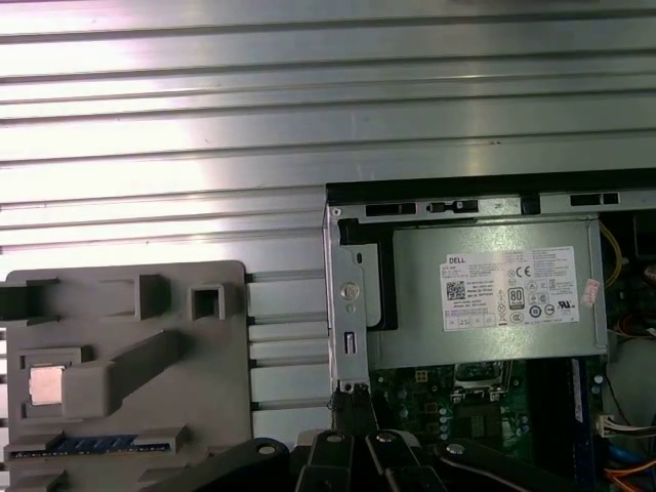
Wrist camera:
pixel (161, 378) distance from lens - 36.9 centimetres
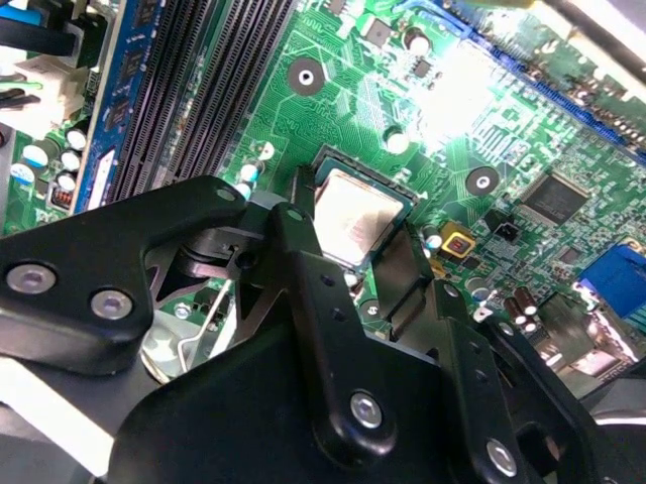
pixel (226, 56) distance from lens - 12.4 centimetres
